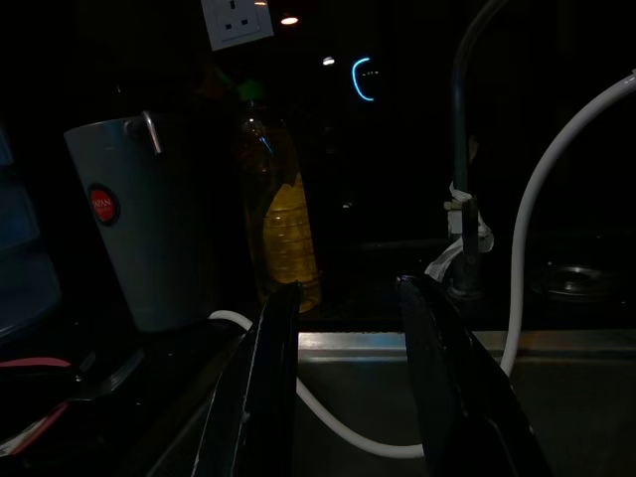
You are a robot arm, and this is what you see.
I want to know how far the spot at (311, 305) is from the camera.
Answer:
0.469 m from the camera.
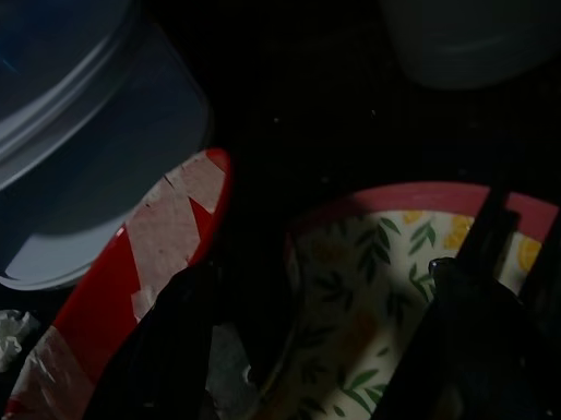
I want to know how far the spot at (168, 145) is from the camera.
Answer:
0.324 m from the camera.
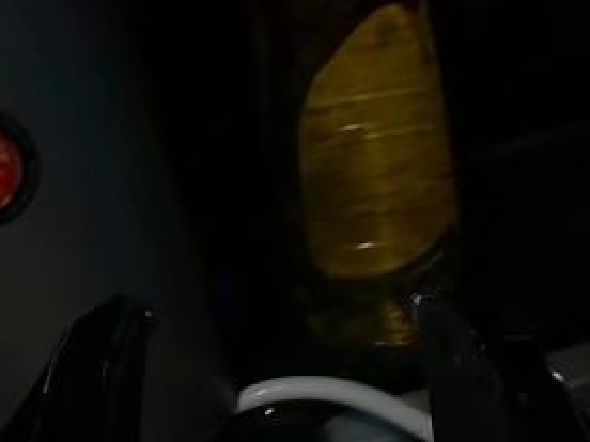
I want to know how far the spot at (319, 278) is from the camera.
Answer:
0.434 m from the camera.
